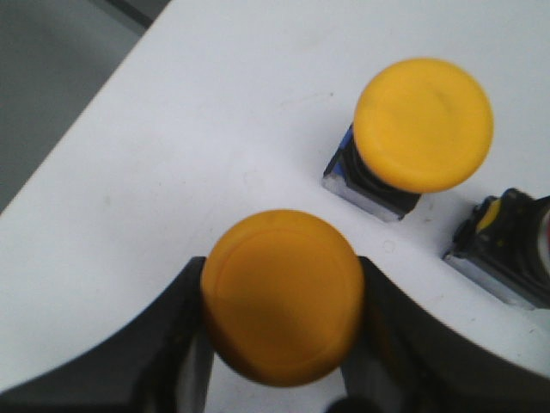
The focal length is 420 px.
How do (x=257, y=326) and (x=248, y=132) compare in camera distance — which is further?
(x=248, y=132)

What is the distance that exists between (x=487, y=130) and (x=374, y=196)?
5.0 cm

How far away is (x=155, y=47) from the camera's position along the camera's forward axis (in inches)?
8.09

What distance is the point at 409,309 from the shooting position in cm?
9.1

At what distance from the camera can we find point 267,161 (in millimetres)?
194

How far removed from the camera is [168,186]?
0.632 feet

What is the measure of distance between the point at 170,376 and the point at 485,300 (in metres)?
0.153

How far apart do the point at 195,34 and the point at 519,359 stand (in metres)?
0.205

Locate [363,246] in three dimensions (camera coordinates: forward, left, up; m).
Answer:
(0.186, -0.039, -0.026)

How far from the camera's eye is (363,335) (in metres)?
0.102

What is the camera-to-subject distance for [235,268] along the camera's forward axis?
0.328 ft

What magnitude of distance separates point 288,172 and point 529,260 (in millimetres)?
100

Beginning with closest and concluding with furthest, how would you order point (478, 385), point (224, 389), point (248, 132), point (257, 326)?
point (478, 385) < point (257, 326) < point (224, 389) < point (248, 132)

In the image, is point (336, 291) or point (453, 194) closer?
point (336, 291)

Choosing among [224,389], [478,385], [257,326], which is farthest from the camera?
[224,389]

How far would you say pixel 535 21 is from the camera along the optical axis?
0.206m

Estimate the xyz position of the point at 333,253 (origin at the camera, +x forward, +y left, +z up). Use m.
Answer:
(0.102, -0.014, -0.016)

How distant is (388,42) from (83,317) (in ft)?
0.613

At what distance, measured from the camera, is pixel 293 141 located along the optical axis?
0.196 metres

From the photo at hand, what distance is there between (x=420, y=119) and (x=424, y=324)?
0.058 meters

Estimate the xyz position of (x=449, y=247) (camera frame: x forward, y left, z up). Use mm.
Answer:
(185, -76, -26)

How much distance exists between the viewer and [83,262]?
18.6 centimetres

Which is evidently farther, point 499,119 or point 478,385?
point 499,119
